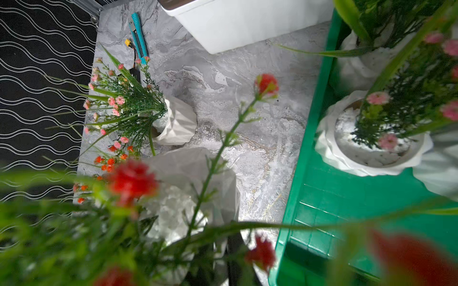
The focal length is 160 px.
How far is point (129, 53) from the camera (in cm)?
44.9
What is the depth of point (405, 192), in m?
0.210
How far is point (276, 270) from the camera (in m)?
0.209
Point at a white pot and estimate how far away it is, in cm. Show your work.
Pixel: (179, 132)
Opposite edges: (166, 145), (185, 103)
Apparent size = √((185 - 166)² + (145 - 103)²) = 46 px
Physical size ≈ 8.4 cm
Depth = focal length × physical size / apparent size = 160 × 8.4 / 46 = 29.2 cm
